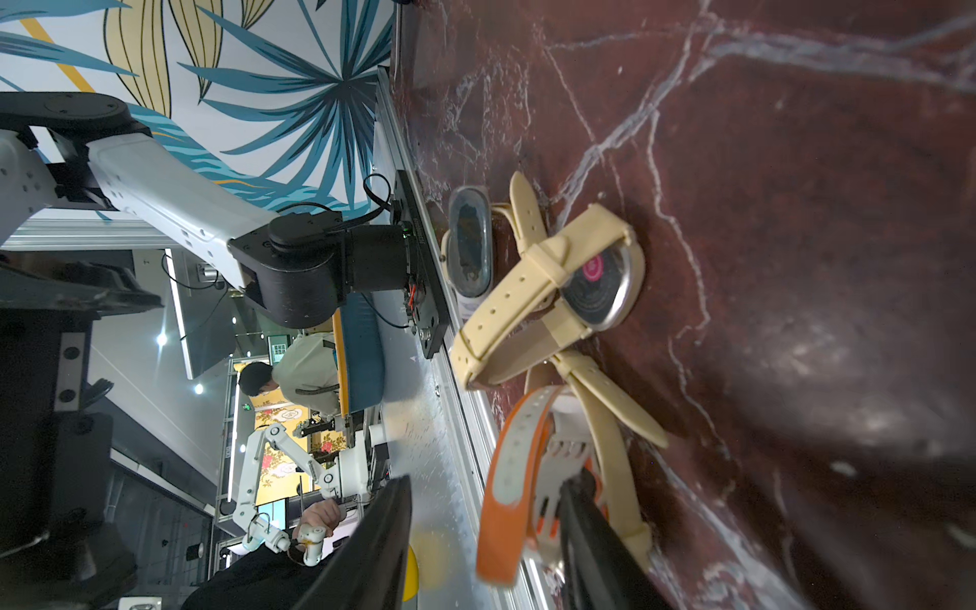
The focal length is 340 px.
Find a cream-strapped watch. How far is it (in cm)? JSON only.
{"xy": [595, 272], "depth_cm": 11.8}
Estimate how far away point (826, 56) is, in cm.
6.6
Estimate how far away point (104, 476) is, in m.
0.174
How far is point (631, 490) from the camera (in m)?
0.107
